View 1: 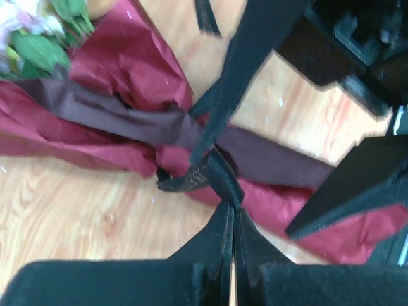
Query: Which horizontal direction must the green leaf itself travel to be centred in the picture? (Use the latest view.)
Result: Right
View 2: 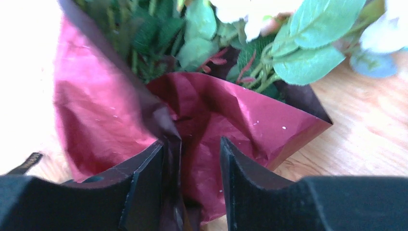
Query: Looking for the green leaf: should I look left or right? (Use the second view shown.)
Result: Right
